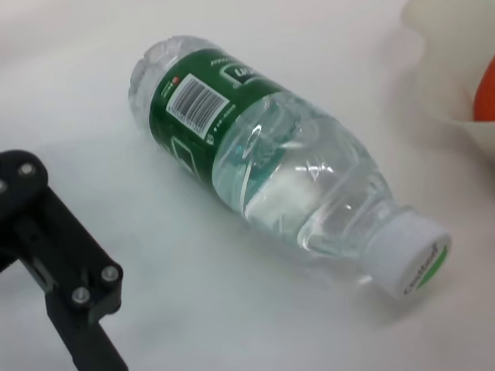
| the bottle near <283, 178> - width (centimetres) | 6 |
